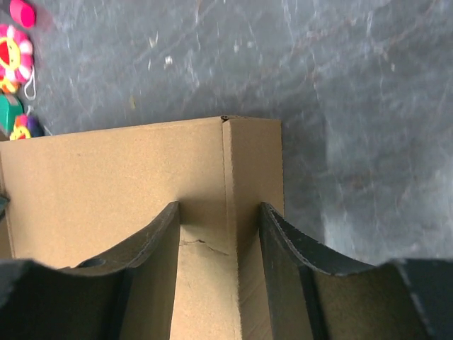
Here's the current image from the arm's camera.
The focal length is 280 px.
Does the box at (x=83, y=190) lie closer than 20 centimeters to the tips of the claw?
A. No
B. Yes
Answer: B
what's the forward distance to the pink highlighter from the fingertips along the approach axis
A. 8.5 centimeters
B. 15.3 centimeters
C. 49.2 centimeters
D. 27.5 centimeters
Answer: D
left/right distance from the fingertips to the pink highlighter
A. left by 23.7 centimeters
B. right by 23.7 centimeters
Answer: A
